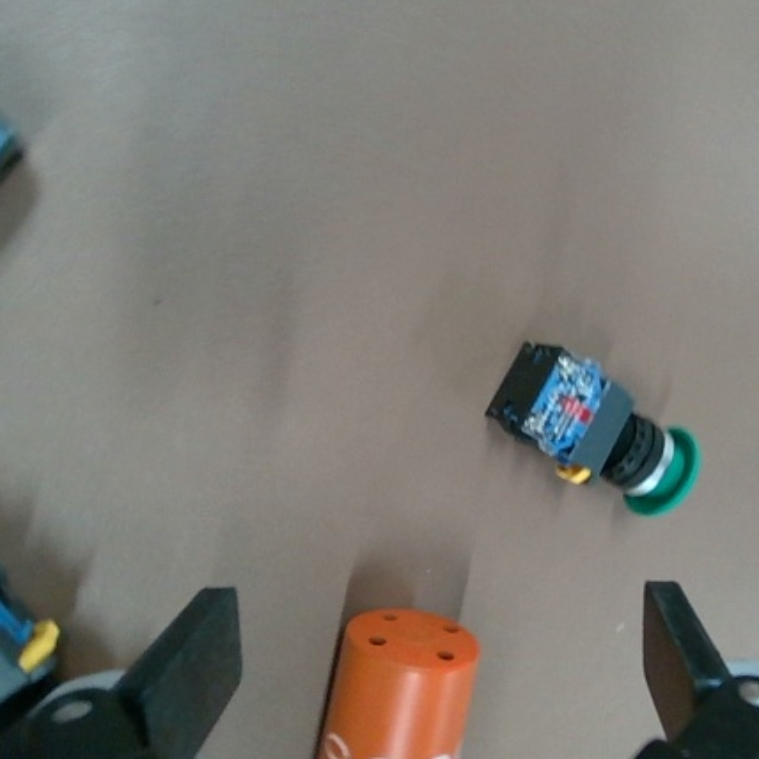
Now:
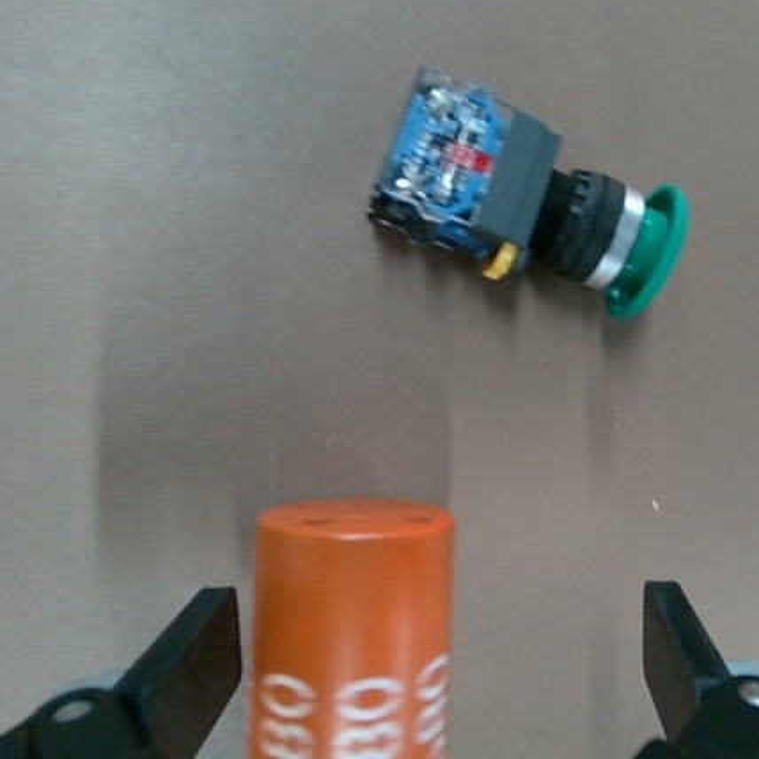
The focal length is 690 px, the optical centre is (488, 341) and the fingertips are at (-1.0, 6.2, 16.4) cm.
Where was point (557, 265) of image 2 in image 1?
[610, 479]
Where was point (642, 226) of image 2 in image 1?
[670, 464]
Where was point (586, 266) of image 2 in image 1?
[630, 484]
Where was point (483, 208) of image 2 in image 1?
[579, 446]
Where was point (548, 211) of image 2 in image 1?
[616, 449]
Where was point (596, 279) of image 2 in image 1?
[635, 491]
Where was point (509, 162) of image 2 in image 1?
[602, 417]
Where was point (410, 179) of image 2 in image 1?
[539, 424]
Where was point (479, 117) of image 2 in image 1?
[589, 385]
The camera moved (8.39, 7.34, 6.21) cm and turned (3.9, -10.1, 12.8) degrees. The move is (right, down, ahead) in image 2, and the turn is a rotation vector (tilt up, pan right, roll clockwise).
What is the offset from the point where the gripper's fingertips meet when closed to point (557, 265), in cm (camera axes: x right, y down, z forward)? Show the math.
Match in image 1: (610, 479)
Lens distortion: small
Without the rotation = (610, 479) rotated by (-3.9, 10.1, -12.8) degrees = (778, 490)
Parallax in y = 490 - 265 = 225 px
Pixels from centre = 490 - 341 = 149 px
Depth = (focal length * move down - pixels from centre * move ahead) / parallax = (690 * 7.34 - 149 * 6.21) / 225 = (5064.6 - 925.29) / 225 = 4139.31 / 225 = 18.4 cm
Right of the camera = (x - centre x) * depth / focal length = (557 - 488) * 18.4 / 690 = 1.8 cm
Down from the camera = (y - centre y) * depth / focal length = (265 - 341) * 18.4 / 690 = -2.0 cm
From the fingertips = (right, down, depth) - fingertips = (1.8, -2.0, 18.4) - (-1.0, 6.2, 16.4) = (2.8, -8.2, 2.0) cm
Between the fingers? no
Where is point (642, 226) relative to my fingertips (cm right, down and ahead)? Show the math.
Match in image 1: (670, 464)
Lens distortion: small
Without the rotation = (670, 464) rotated by (-3.9, 10.1, -12.8) degrees = (841, 462)
Parallax in y = 462 - 226 = 236 px
Pixels from centre = 462 - 341 = 121 px
Depth = (focal length * move down - pixels from centre * move ahead) / parallax = (690 * 7.34 - 121 * 6.21) / 236 = (5064.6 - 751.41) / 236 = 4313.19 / 236 = 18.3 cm
Right of the camera = (x - centre x) * depth / focal length = (642 - 488) * 18.3 / 690 = 4.1 cm
Down from the camera = (y - centre y) * depth / focal length = (226 - 341) * 18.3 / 690 = -3.0 cm
From the fingertips = (right, down, depth) - fingertips = (4.1, -3.0, 18.3) - (-1.0, 6.2, 16.4) = (5.1, -9.2, 1.9) cm
Between the fingers? no
